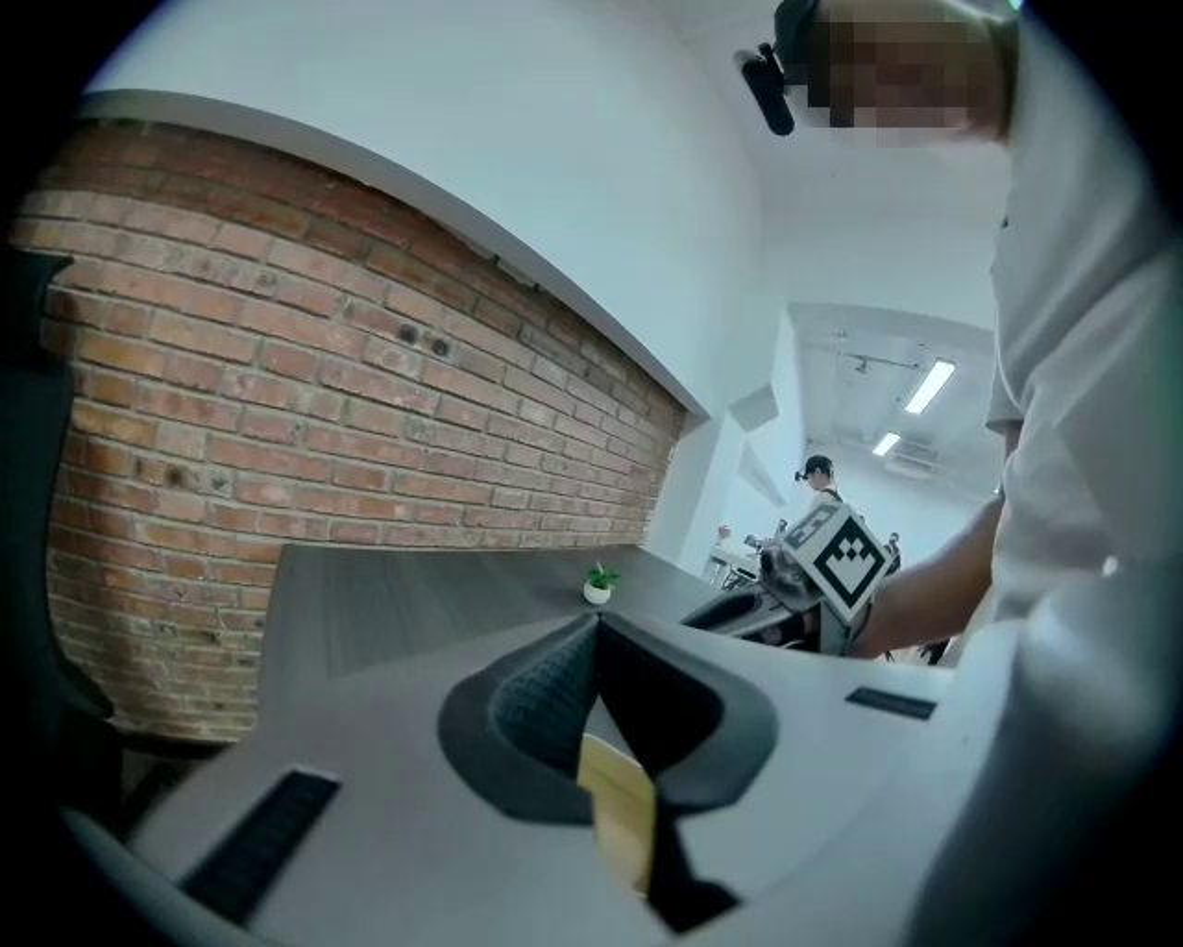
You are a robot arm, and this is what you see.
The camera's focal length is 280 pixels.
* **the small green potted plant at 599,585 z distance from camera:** 61.1 centimetres
